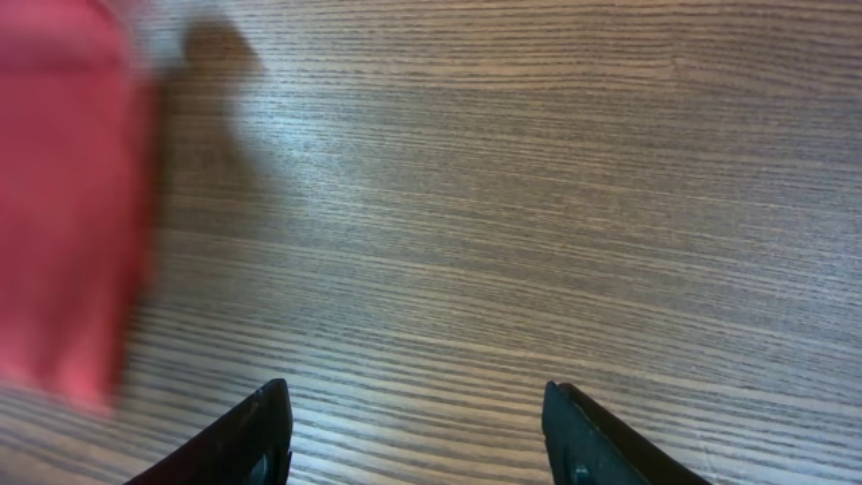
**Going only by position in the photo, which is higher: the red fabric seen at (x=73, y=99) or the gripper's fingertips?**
the red fabric seen at (x=73, y=99)

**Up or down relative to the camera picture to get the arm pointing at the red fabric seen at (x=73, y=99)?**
up

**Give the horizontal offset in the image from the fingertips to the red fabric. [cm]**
21.1 to the left

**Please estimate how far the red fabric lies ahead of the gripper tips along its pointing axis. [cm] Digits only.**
19.4

